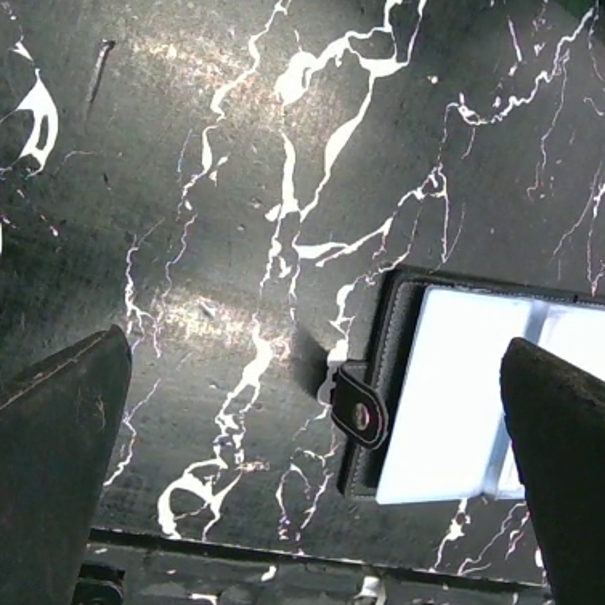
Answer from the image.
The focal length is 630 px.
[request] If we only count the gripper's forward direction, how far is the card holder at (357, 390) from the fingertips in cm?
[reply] Close to 4 cm.
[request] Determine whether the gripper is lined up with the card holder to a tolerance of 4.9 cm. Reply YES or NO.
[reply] NO
